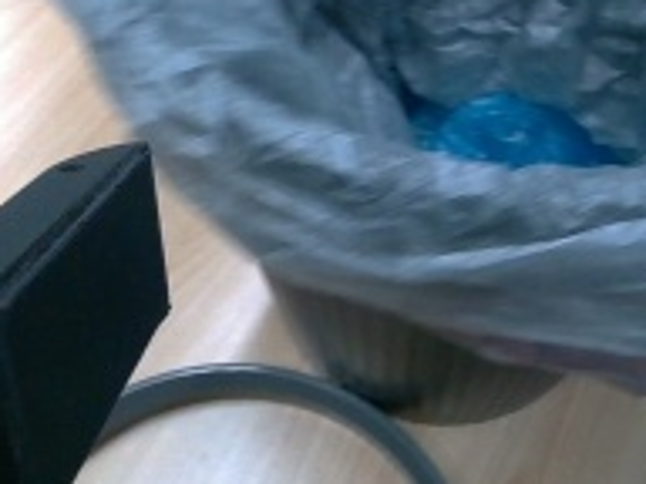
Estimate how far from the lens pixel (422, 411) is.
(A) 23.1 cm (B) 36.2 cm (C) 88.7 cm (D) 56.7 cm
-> (B)
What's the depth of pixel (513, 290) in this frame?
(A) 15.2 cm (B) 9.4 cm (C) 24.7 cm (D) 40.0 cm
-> (A)
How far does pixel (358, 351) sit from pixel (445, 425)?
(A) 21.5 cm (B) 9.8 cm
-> (B)
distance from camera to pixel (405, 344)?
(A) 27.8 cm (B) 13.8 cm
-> (A)
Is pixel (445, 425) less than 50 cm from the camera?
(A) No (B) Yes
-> (B)
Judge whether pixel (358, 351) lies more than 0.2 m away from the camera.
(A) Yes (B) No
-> (A)
